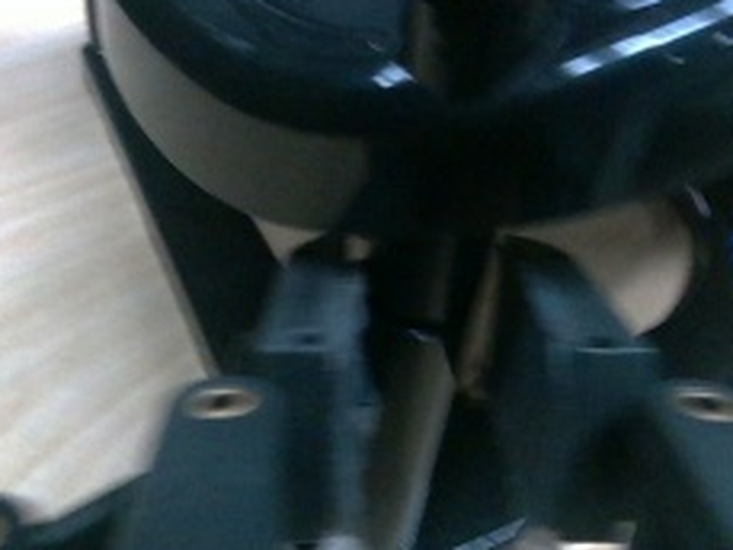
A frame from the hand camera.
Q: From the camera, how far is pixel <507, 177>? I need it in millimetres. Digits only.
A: 83
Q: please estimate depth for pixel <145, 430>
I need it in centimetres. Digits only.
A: 16.1
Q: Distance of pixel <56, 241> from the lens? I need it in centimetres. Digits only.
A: 21.0
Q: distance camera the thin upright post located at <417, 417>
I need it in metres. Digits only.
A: 0.096
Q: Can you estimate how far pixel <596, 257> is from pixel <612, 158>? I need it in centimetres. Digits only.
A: 16.8
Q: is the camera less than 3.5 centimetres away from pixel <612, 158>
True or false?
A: false
